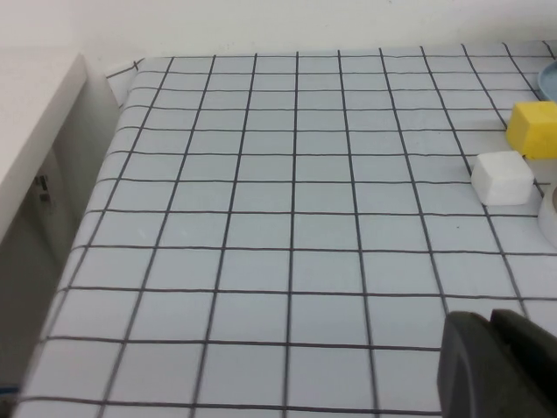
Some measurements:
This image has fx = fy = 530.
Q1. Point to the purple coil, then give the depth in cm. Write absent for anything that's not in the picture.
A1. absent

Q2. Where in the image can you see a white ledge? Write absent for anything that's not in the picture.
A2. 33,131

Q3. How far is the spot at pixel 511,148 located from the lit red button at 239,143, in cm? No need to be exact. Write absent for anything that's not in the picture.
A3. absent

